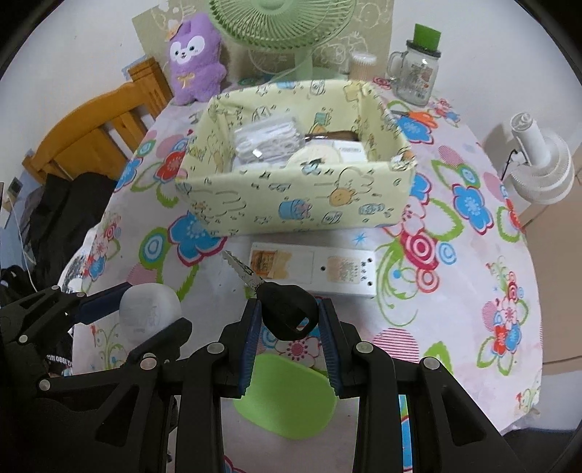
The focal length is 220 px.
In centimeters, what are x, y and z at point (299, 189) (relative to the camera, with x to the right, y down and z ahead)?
(0.8, -4.6, 16.7)

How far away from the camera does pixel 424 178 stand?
0.260m

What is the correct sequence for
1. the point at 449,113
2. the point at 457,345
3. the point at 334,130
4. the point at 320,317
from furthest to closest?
the point at 449,113
the point at 334,130
the point at 457,345
the point at 320,317

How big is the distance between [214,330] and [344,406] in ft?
0.477

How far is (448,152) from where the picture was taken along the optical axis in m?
0.282

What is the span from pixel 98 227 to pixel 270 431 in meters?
0.387

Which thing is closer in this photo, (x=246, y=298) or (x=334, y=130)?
(x=246, y=298)

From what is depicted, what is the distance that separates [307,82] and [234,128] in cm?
11.3

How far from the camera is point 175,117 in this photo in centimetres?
38.3

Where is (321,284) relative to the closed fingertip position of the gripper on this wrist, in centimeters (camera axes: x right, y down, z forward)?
(2.7, -0.5, 6.6)

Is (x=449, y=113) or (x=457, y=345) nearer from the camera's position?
(x=457, y=345)

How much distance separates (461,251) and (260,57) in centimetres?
56.3

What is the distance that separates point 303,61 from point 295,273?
0.393 meters

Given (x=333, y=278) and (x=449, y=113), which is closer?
(x=333, y=278)

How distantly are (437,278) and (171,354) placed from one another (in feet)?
0.822

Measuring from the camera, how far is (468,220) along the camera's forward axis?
0.228 meters

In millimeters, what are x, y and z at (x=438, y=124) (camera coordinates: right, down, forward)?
(292, -242, 315)

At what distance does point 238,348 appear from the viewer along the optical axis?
0.077 meters

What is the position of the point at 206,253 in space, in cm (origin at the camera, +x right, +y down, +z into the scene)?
(-9.3, 0.4, 23.8)

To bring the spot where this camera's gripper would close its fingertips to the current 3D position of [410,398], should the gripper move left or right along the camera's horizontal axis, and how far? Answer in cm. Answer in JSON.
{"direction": "right", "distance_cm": 4.4}

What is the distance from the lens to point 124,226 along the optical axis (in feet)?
0.886

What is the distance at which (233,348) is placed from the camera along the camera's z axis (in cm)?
7.8

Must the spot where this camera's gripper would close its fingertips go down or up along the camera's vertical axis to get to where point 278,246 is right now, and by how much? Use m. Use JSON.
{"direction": "up", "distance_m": 0.039}

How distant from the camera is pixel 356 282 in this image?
0.636 feet

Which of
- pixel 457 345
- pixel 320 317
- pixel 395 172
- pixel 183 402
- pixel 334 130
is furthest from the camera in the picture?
pixel 334 130

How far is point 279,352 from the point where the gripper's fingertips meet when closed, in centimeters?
8.7

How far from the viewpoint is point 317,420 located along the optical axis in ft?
0.512
